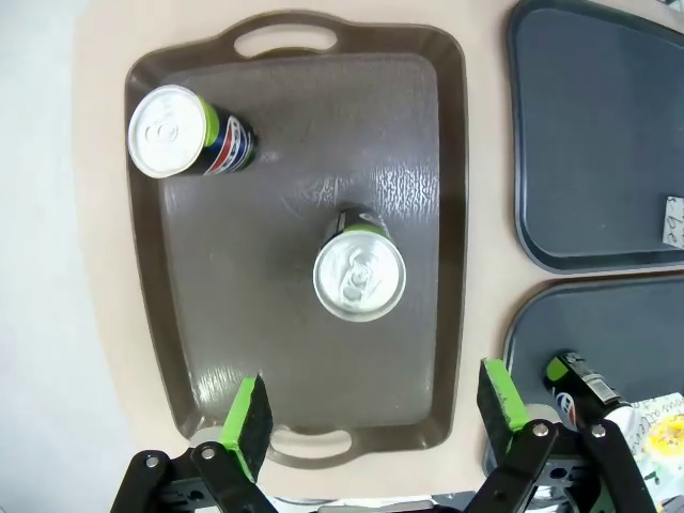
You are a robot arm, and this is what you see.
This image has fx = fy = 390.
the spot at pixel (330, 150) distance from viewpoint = 31 cm.
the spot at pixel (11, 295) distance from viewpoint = 37 cm.
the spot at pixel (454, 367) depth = 34 cm.
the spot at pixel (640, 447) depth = 34 cm.
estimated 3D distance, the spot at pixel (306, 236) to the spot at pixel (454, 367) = 18 cm.
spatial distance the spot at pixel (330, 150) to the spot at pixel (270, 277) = 12 cm.
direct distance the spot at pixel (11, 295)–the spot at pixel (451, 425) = 55 cm.
